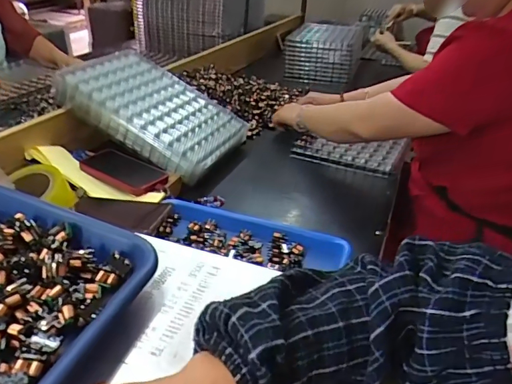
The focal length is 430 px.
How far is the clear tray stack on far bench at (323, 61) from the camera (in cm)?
151.6
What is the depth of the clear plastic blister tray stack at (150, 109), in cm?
92.1
